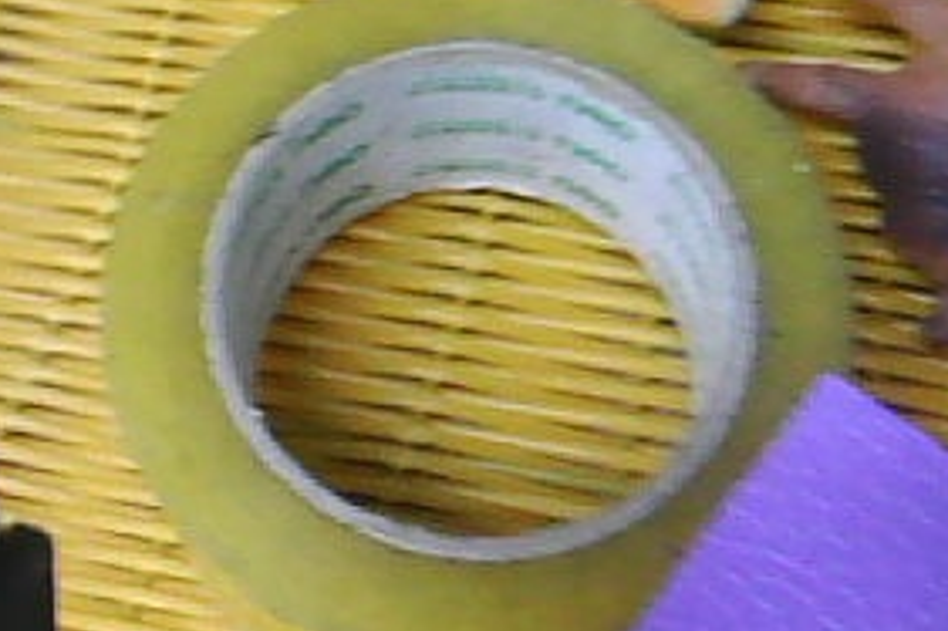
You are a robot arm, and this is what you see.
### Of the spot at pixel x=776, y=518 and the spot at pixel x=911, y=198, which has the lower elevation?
the spot at pixel x=911, y=198

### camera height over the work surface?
0.279 m

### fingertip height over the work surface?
0.163 m

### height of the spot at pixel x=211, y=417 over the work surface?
0.052 m

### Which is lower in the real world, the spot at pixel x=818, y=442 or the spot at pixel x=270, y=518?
the spot at pixel x=270, y=518

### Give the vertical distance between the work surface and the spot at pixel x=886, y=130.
0.030 m

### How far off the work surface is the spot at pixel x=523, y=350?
0.000 m

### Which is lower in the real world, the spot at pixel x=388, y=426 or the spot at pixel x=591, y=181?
the spot at pixel x=388, y=426

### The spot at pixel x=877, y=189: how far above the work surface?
0.022 m

